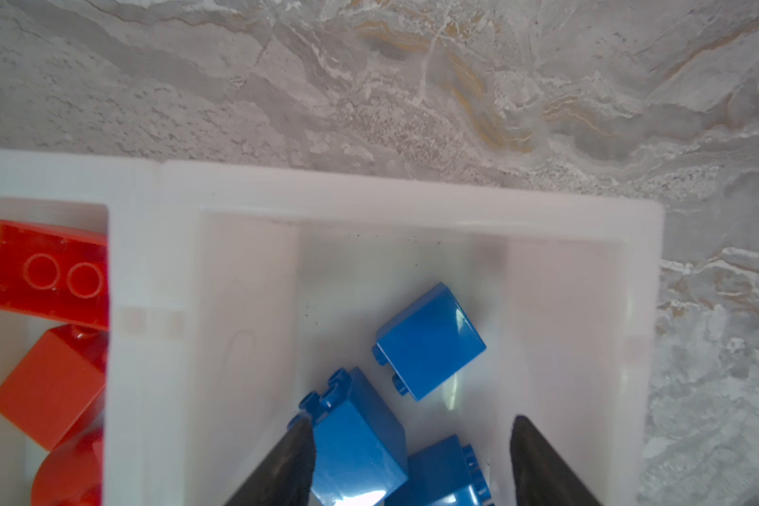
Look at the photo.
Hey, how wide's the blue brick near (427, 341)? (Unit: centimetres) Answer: The blue brick near (427, 341): about 4 centimetres.
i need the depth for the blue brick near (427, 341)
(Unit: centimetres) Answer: Estimated at 14 centimetres.
